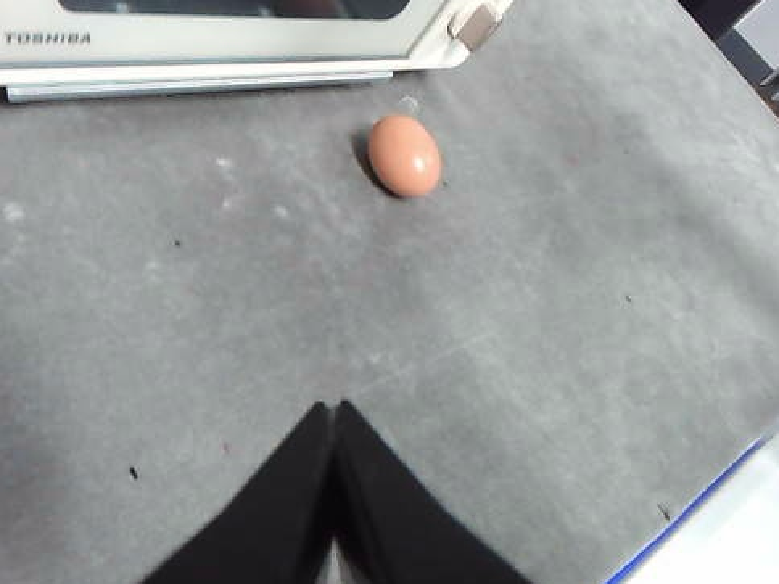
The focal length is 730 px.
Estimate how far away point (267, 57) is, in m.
0.453
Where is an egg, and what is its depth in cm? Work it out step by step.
Position in the image: (406, 163)
Edge pixels: (374, 126), (434, 186)
Apparent size = sqrt((434 - 374)^2 + (186 - 126)^2) = 85 px
Physical size ≈ 5.7 cm
Depth = focal length * physical size / apparent size = 730 * 5.7 / 85 = 49.0 cm
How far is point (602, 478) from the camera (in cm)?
44.4
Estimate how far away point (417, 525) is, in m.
0.080
